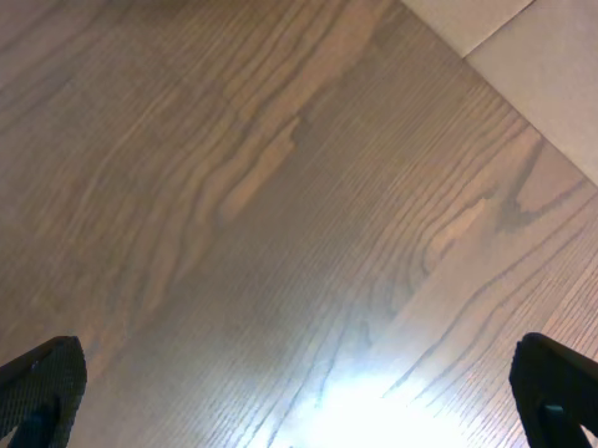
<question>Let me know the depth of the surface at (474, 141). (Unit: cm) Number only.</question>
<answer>40.1</answer>
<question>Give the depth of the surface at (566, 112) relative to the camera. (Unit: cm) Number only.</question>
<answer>36.5</answer>
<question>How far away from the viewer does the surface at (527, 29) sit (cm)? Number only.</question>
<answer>32.3</answer>
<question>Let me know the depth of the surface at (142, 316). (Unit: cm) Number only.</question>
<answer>36.9</answer>
